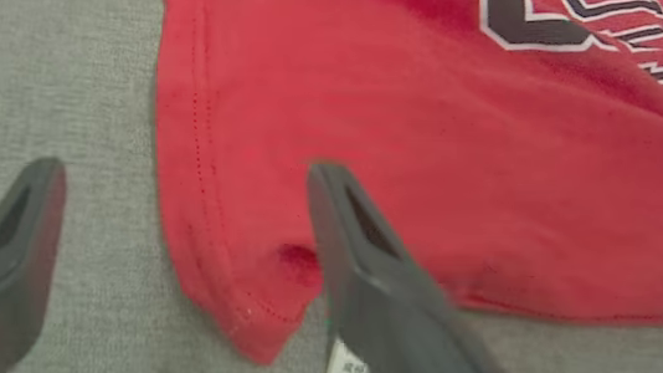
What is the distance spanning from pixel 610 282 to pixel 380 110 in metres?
0.093

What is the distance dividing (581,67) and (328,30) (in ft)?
0.366

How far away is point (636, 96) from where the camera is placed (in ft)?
0.938

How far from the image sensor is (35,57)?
0.185 m

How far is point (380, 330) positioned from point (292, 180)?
10.6 cm

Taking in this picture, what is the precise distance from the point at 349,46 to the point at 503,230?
85 mm

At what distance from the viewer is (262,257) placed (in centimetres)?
15.9

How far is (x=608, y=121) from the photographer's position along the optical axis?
0.269 meters

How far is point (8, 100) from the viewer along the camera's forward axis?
0.170 meters

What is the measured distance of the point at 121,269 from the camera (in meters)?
0.157

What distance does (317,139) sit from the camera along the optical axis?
20.2cm

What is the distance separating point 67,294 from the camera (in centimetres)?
14.6

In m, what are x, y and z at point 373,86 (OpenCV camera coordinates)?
(0.014, -0.036, 0.225)

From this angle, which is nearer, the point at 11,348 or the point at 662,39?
the point at 11,348

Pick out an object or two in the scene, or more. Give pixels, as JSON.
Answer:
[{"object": "white label", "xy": [347, 368]}]

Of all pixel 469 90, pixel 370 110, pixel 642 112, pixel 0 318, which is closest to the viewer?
pixel 0 318

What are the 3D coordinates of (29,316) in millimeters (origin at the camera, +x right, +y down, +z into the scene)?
(-42, 19, 79)

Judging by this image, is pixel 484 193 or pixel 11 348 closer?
pixel 11 348
